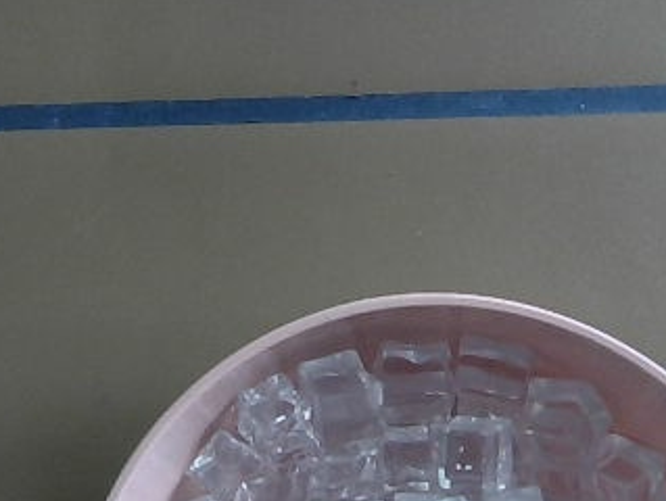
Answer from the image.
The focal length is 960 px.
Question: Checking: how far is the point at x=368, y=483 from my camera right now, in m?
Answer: ~0.312 m

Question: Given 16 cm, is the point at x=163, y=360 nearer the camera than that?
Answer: no

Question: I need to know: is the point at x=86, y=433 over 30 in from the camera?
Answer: no

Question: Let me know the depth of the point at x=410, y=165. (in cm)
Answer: ~36.7 cm

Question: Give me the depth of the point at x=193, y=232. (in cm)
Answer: ~37.1 cm

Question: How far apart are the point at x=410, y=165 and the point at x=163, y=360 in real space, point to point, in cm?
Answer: ~12.0 cm

